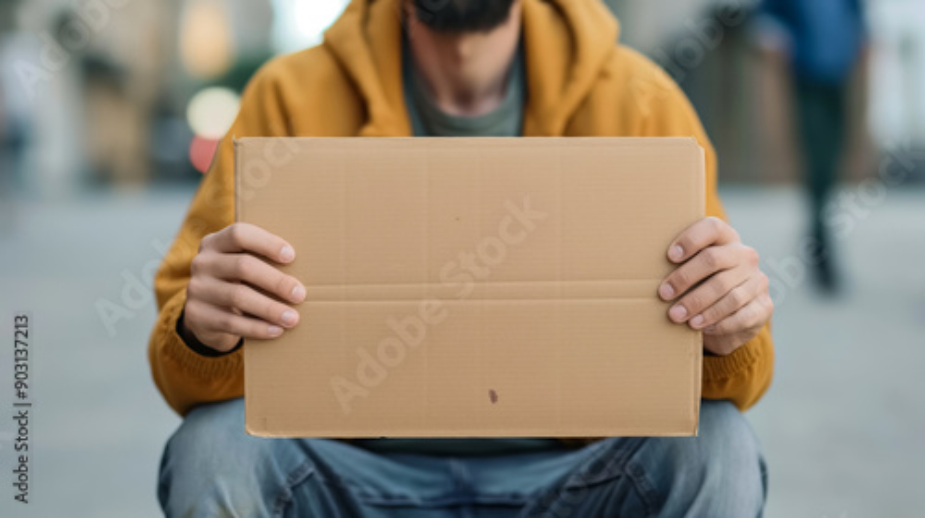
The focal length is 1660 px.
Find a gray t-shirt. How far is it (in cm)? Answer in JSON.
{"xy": [463, 126], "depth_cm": 128.8}
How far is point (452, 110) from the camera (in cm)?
130.6
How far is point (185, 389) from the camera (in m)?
1.120
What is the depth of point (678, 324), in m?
1.023
